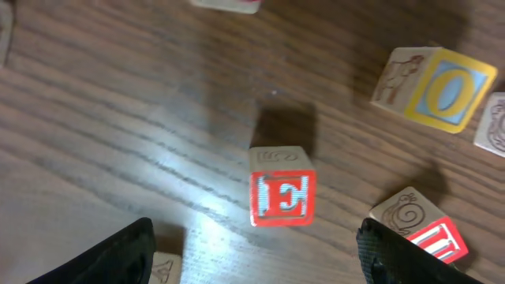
the yellow-faced cube along-axis distance ahead of gripper:
0.033 m
the yellow-faced cube horizontal side vs hand:
right
